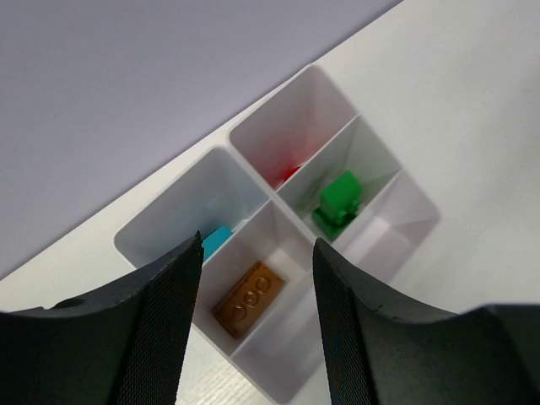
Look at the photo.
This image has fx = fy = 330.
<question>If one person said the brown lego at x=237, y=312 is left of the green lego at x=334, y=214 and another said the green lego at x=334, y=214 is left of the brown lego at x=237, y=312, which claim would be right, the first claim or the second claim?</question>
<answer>the first claim</answer>
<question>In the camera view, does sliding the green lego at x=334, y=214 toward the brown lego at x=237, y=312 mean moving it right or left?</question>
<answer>left</answer>
